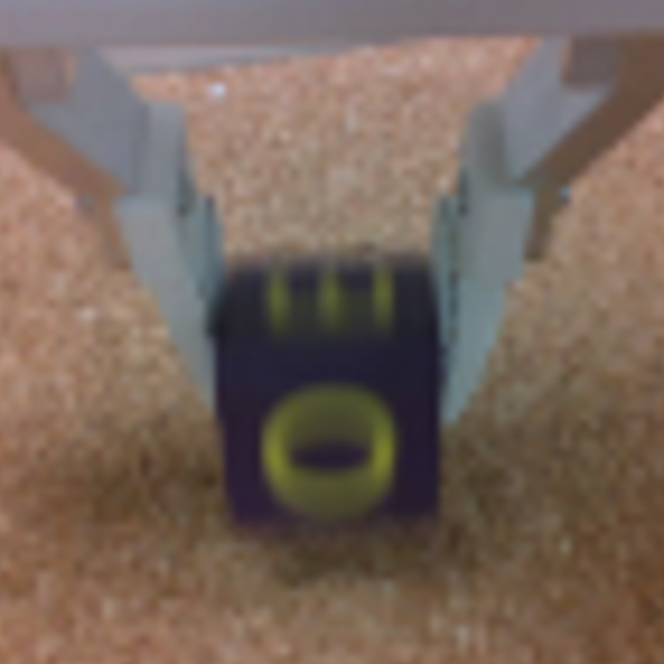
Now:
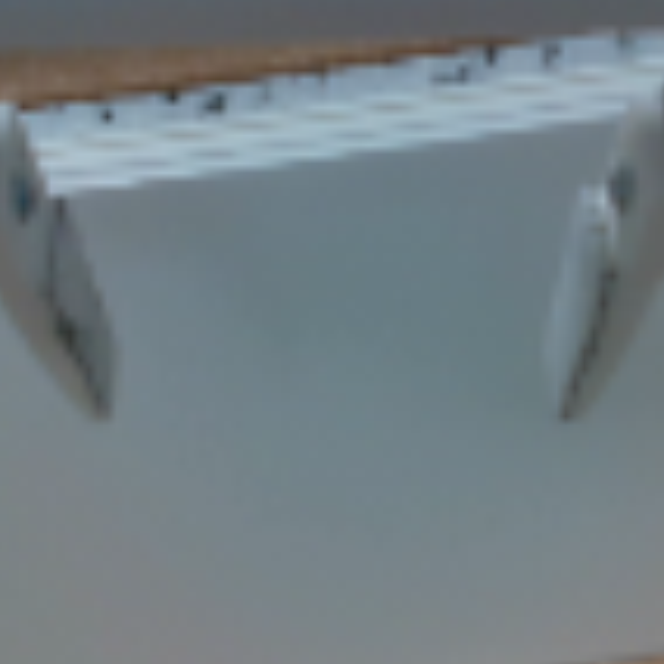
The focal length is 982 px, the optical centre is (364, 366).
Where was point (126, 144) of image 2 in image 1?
out of view
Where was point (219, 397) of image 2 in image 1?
out of view
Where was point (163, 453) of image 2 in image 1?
out of view
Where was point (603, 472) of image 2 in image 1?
out of view
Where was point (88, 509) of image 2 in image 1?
out of view
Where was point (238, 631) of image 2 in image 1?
out of view
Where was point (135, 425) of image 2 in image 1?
out of view
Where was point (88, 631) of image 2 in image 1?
out of view
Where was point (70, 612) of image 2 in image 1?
out of view
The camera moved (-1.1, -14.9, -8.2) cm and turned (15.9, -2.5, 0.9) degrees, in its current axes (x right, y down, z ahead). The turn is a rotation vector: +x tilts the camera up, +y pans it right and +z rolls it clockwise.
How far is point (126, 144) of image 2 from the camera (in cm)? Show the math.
Match in image 1: out of view, so can't triangulate
Depth ≈ 30.8 cm
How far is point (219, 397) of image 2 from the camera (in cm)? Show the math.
Match in image 1: out of view, so can't triangulate
Depth ≈ 33.3 cm
